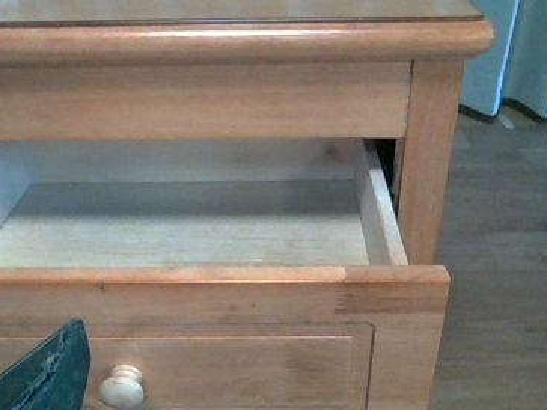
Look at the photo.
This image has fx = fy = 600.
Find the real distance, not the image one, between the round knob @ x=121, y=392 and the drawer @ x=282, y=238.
about 0.220 m

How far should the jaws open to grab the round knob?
about 0.023 m

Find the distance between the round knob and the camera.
about 0.333 m

